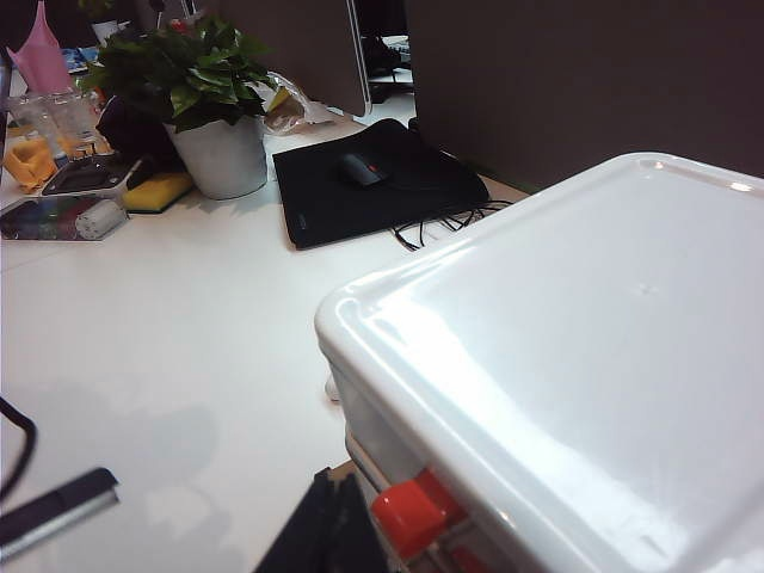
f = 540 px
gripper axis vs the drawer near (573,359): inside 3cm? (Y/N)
N
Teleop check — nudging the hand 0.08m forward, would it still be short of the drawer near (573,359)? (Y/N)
N
